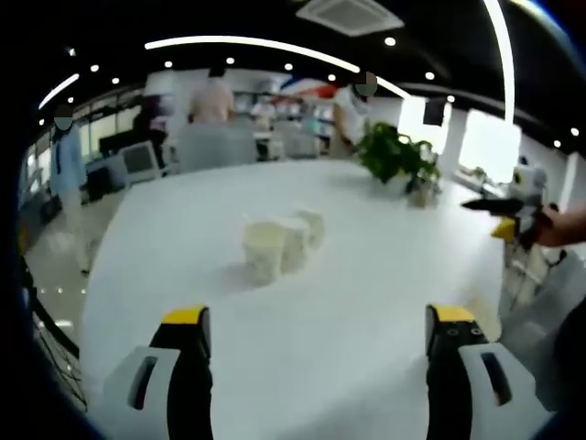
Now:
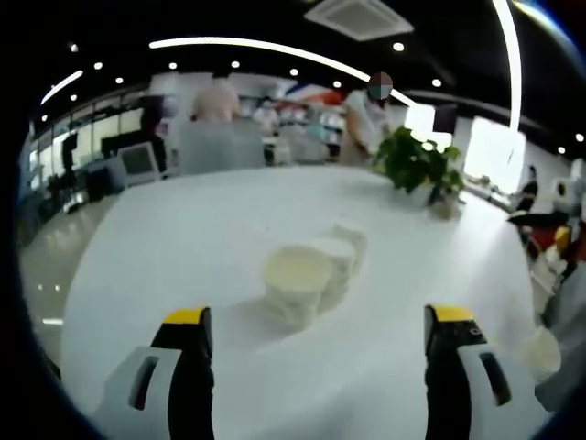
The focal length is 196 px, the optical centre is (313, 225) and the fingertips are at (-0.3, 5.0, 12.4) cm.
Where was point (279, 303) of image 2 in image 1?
[252, 259]
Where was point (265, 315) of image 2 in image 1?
[243, 274]
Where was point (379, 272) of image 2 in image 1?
[344, 248]
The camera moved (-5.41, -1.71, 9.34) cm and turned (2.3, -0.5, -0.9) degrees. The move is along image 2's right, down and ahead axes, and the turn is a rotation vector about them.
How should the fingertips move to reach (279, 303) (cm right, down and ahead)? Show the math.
In image 1: (252, 259)
Lens distortion: too large to triangulate
Depth by eye: about 18.8 cm
Right of the camera: about -3.5 cm
Down from the camera: about 8.0 cm
Offset = (right, down, depth) - fingertips = (-3.5, 8.0, 18.8) - (-0.3, 5.0, 12.4) = (-3.2, 3.0, 6.4) cm
Between the fingers? no
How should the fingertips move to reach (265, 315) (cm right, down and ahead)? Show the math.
In image 1: (243, 274)
Lens distortion: too large to triangulate
Depth by eye: about 22.6 cm
Right of the camera: about -6.2 cm
Down from the camera: about 11.5 cm
Offset = (right, down, depth) - fingertips = (-6.2, 11.5, 22.6) - (-0.3, 5.0, 12.4) = (-5.9, 6.5, 10.2) cm
Between the fingers? no
